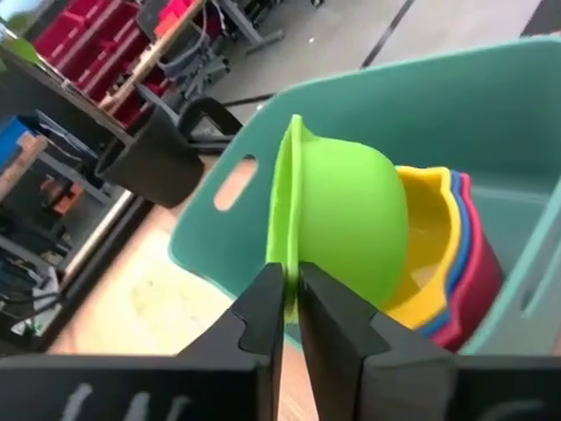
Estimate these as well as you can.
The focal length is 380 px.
What's the z-distance of point (436, 351) from the camera? Round it. Don't use digits. Six centimetres
What's the straight distance from point (552, 261) over to point (156, 91)? Round it. Don't use digits. Three hundred seventy centimetres
Say which is more distant from the camera: point (156, 91) or point (552, 261). Point (156, 91)
How far away from the viewer does point (88, 280) sit? Round it. Don't use digits. Fifty centimetres
